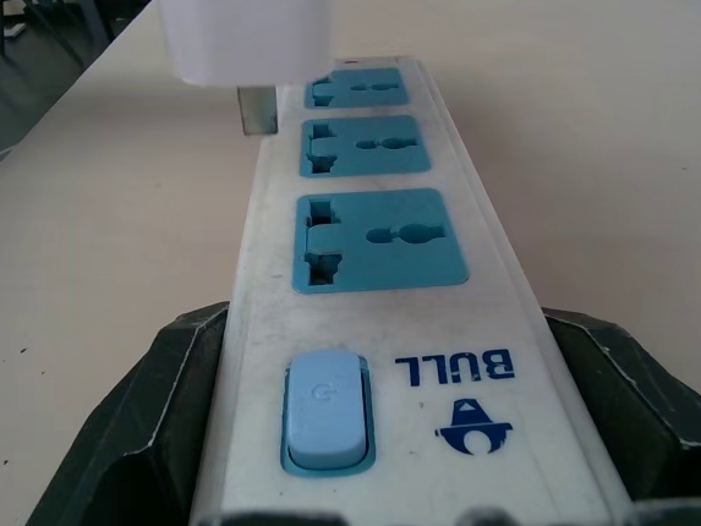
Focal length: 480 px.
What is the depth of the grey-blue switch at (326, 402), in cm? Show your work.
Real size ≈ 1.7 cm
Edge pixels: (326, 350), (326, 469)
Size in the image = 469 − 350 = 119 px
Depth = focal length × real size ÷ size in the image = 480 × 1.7 ÷ 119 = 6.9 cm
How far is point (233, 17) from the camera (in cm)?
5.9
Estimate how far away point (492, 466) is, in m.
0.062
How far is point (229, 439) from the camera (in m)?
0.066
